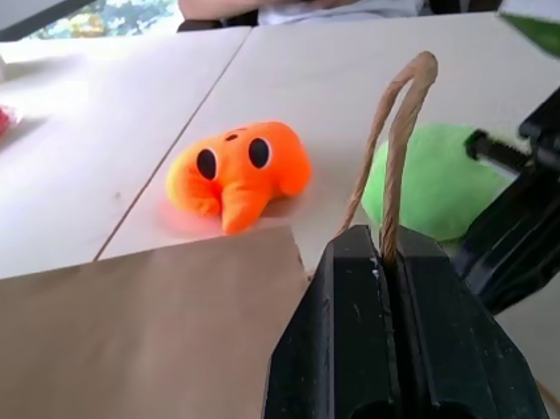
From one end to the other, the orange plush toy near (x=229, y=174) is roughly 9 cm.
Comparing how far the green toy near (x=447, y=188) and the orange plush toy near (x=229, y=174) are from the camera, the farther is the orange plush toy.
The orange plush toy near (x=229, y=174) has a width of 6 cm.
